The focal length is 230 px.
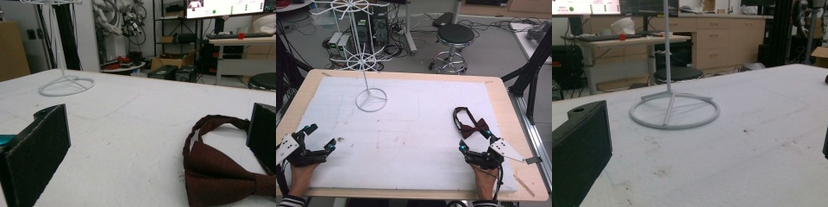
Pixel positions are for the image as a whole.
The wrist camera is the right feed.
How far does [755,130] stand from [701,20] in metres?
2.772

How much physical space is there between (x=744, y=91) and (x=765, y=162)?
23.7 cm

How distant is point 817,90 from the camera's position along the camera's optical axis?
0.451 metres

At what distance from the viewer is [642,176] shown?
20.8 centimetres

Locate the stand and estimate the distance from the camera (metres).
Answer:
(675,110), 0.355 metres

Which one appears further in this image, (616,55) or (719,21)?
(719,21)

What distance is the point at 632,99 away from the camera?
1.305 feet

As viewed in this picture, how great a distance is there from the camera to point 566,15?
1487 millimetres

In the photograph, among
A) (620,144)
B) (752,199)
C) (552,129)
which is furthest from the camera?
(552,129)

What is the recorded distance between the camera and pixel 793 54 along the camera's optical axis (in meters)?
3.442

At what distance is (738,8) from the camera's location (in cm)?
352.3

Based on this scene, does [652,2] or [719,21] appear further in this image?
[719,21]

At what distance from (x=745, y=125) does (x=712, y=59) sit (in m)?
2.898

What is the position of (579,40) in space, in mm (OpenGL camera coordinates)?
(-716, 406, -1454)

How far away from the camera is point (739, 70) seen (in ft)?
8.508

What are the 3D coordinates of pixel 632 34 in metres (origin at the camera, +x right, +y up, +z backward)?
(-0.436, 0.520, -1.690)

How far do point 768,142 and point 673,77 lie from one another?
1.068m

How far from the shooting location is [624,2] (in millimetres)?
1754
